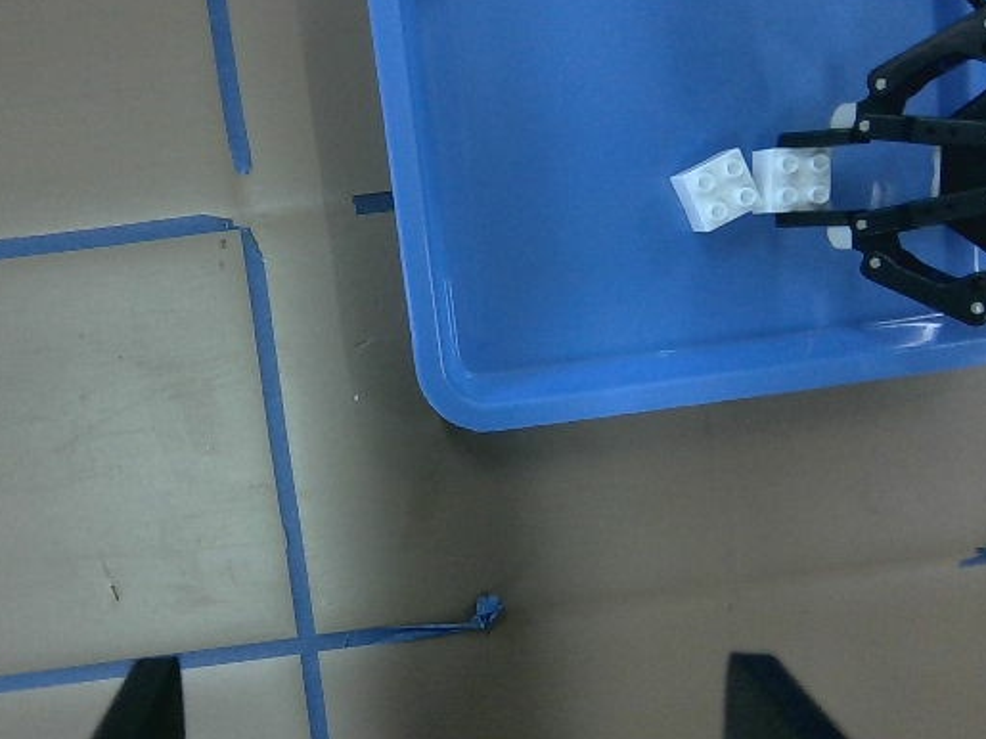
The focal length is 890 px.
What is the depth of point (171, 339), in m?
0.47
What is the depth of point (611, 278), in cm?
47.7
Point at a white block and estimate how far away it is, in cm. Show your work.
Position in the image: (715, 190)
Opposite edges: (684, 207), (750, 175)
Apparent span = sqrt((750 - 684)^2 + (207 - 175)^2) = 73 px
True span: about 3.6 cm
Distance from the camera = focal length * true span / apparent span = 890 * 3.6 / 73 = 43.9 cm
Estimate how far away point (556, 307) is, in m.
0.48
